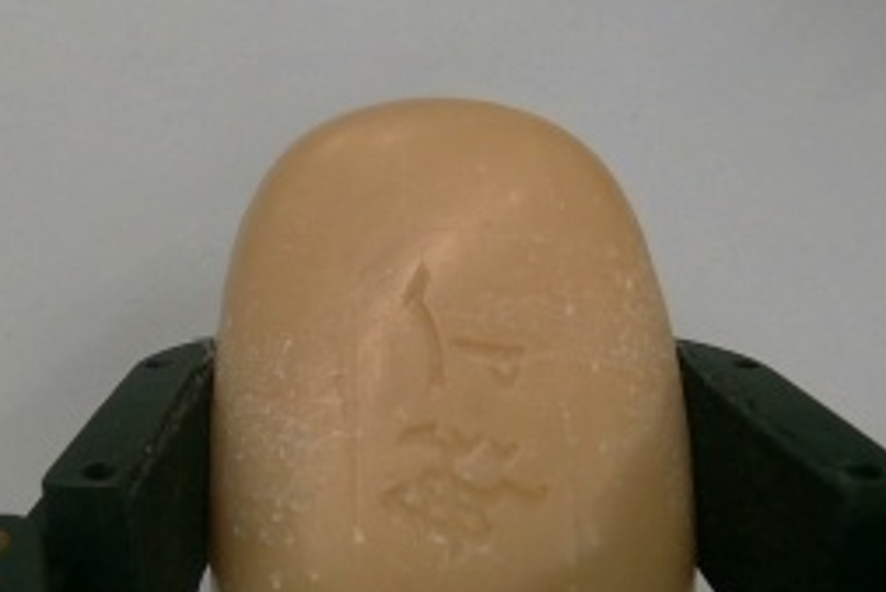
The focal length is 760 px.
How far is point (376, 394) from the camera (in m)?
0.076
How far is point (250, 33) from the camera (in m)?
0.237
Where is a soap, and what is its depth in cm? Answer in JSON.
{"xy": [457, 537], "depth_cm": 7.2}
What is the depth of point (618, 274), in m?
0.083
